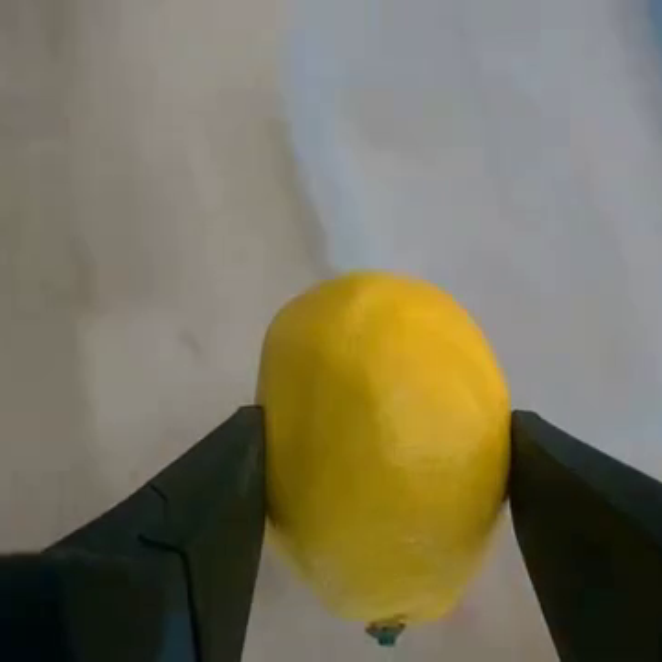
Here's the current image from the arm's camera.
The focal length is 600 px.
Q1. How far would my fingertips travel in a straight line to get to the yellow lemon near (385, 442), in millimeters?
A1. 19 mm, roughly.

